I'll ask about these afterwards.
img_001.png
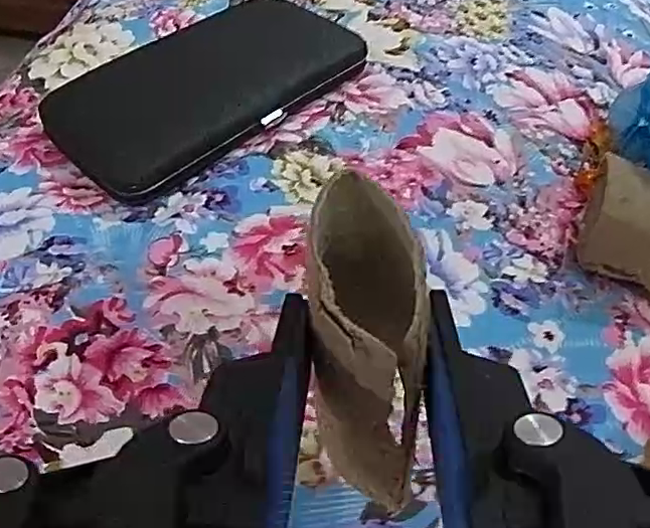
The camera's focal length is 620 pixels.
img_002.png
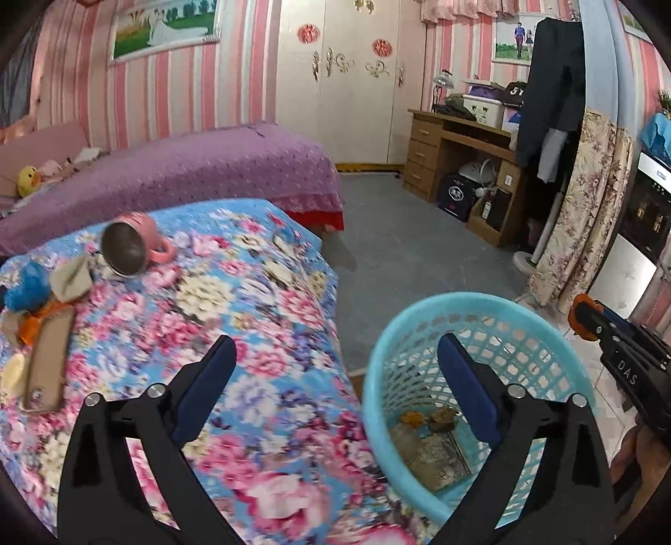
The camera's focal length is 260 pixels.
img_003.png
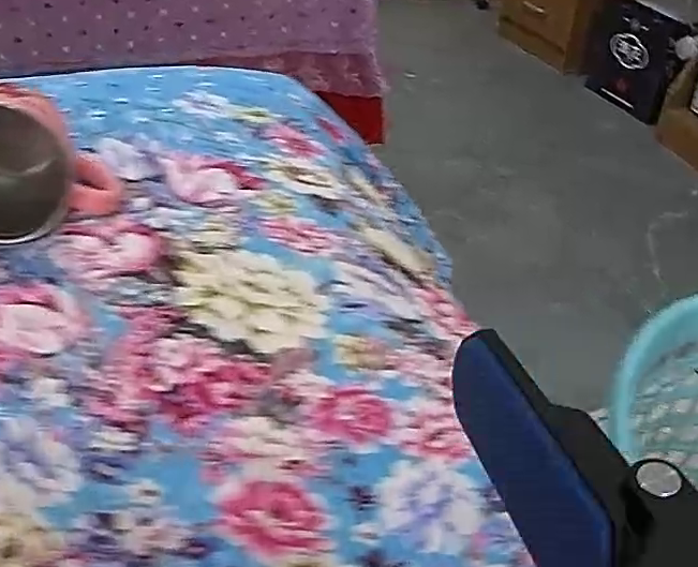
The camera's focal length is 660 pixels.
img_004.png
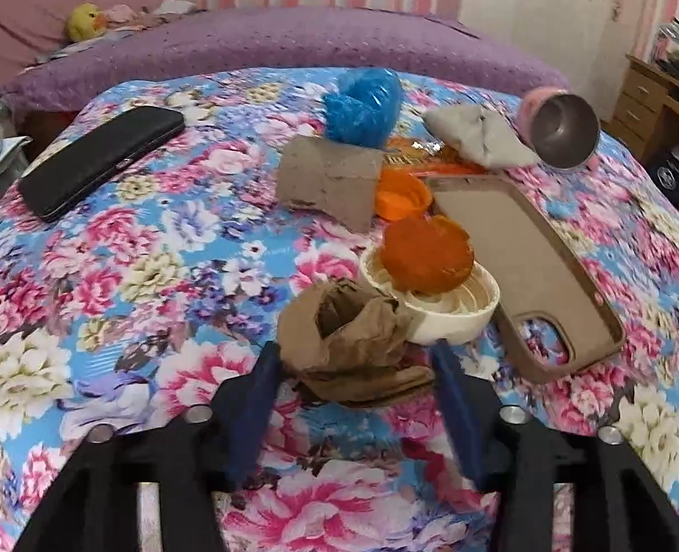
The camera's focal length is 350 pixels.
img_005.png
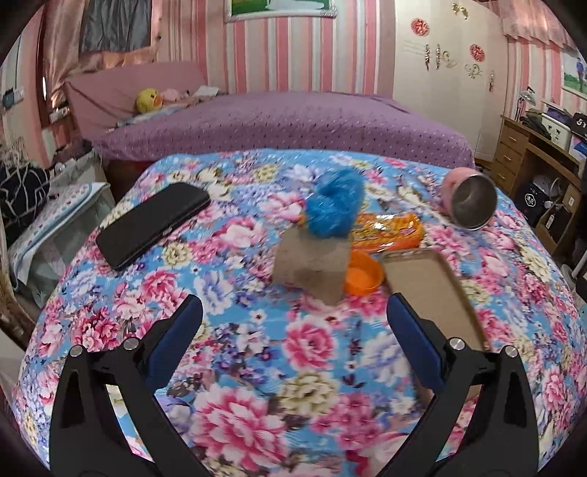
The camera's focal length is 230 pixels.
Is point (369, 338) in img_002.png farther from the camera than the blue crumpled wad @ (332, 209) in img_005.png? yep
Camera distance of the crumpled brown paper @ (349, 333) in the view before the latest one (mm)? 102
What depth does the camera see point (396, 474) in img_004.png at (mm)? 100
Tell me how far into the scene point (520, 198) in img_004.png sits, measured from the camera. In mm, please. 215
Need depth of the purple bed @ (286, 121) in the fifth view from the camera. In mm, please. 839
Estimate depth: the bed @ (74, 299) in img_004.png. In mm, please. 139
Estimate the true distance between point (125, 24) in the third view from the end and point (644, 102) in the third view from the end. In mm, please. 1554
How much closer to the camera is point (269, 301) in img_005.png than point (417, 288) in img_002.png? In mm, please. 909
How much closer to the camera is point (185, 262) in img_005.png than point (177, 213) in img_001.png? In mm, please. 32
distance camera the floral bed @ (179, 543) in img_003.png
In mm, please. 209
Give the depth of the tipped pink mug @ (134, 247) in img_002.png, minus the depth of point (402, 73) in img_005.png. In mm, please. -1329
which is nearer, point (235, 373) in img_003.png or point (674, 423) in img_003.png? point (235, 373) in img_003.png
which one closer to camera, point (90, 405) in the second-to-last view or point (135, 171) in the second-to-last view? point (90, 405) in the second-to-last view
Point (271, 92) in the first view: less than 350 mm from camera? yep
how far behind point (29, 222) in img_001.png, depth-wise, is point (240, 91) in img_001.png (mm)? 45
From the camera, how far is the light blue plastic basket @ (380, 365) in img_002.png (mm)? 188
